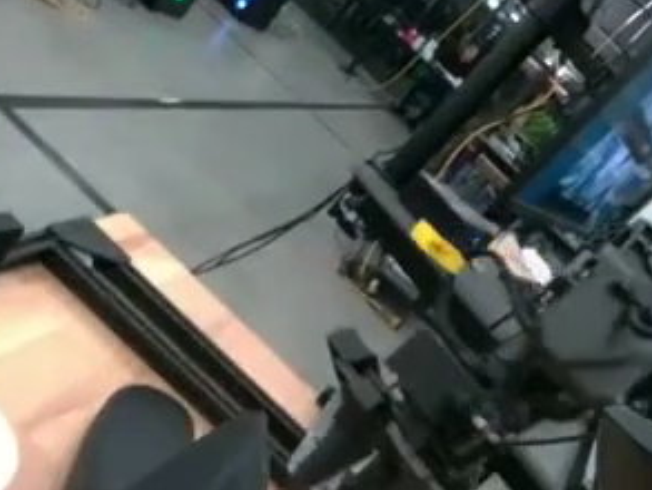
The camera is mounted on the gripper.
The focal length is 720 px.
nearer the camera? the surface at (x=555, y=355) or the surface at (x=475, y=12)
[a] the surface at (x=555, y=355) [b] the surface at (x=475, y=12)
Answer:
a
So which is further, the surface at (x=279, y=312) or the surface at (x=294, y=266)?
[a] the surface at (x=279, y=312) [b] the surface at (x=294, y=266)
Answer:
b
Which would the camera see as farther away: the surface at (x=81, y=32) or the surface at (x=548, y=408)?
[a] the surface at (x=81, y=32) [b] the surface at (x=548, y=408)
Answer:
a
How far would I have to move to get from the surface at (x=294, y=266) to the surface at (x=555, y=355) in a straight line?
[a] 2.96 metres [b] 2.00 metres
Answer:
a
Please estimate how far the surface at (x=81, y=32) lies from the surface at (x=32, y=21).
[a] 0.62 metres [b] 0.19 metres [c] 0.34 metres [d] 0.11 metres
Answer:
c
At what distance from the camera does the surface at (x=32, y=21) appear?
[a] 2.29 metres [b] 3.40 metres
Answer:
b
